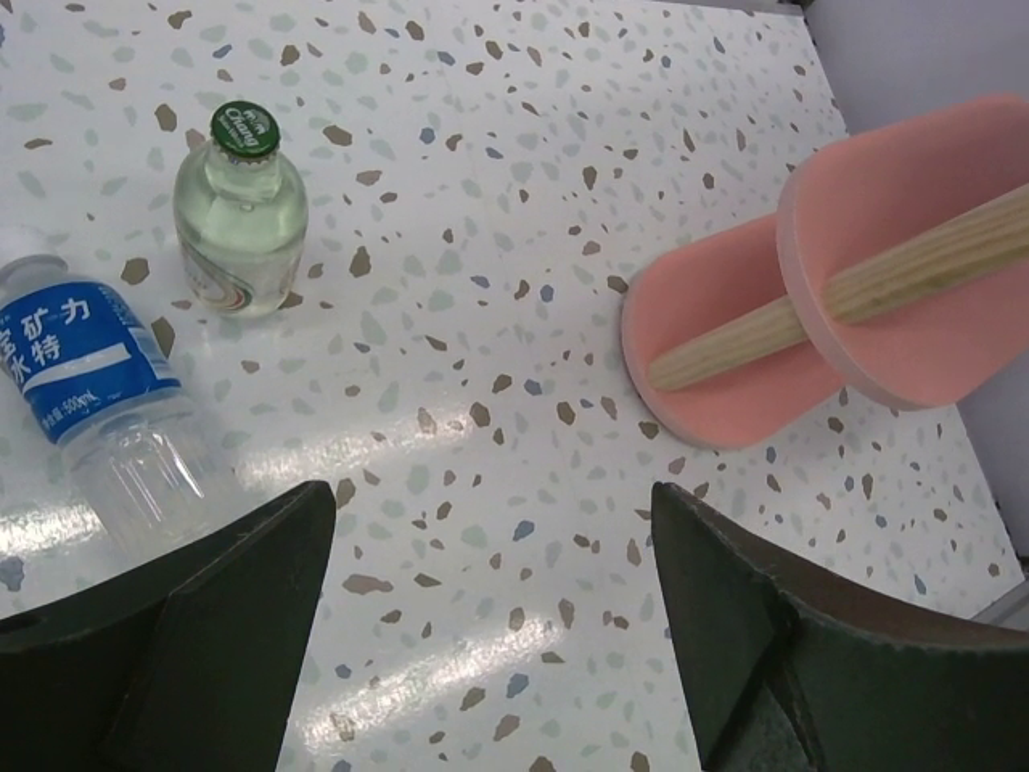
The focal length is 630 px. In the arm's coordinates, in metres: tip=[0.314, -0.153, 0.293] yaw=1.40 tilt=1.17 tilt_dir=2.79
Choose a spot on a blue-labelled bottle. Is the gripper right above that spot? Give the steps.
Blue-labelled bottle: at (102, 390)
Going straight down, the gripper lands at: (332, 549)
Error right in the image ≈ -0.126 m
Error up in the image ≈ 0.072 m
Image right, in the arm's axes = (cos(yaw), sin(yaw)) = (cos(1.40), sin(1.40)) = (0.170, 0.985)
Image up, in the arm's axes = (-sin(yaw), cos(yaw)) = (-0.985, 0.170)
Move = error right × image right + error up × image up = -0.126 × (0.170, 0.985) + 0.072 × (-0.985, 0.170) = (-0.092, -0.112) m
Goal = tip + move = (0.314, -0.153) + (-0.092, -0.112) = (0.222, -0.265) m
Distance to move = √((-0.092)² + (-0.112)²) = 0.145 m
Lined up (within 0.02 m)? 0.145 ≥ 0.02, so no
